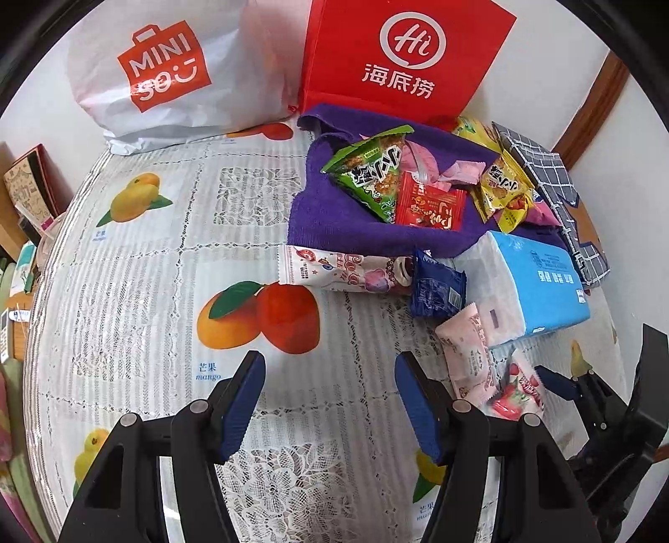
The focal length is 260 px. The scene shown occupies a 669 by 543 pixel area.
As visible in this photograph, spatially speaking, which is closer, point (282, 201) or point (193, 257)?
point (193, 257)

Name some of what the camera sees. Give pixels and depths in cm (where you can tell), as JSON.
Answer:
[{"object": "grey checked cloth", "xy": [560, 184]}, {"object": "purple towel", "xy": [335, 209], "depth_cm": 16.8}, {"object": "white shopping bag", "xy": [167, 70]}, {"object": "long white-pink packet", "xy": [343, 267], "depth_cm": 17.0}, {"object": "red paper bag", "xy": [401, 54]}]

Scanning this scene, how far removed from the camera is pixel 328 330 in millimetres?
169

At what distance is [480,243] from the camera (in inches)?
7.18

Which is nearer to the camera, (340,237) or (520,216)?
(340,237)

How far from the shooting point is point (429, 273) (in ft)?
0.573

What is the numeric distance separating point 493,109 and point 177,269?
616 mm

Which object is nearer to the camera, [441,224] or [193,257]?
[193,257]

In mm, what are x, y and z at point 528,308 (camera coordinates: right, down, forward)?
(141, 13, 143)

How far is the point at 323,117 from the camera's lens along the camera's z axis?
0.238m

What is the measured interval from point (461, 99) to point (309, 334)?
364 millimetres

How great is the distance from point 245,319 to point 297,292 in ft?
0.134

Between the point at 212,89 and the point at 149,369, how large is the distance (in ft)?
0.854

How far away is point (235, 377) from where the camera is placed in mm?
92

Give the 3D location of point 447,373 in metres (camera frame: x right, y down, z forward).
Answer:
(0.088, 0.062, 0.171)

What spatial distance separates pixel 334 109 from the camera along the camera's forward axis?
0.258m

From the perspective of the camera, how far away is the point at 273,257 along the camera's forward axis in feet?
0.611

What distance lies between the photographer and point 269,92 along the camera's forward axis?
0.230 metres
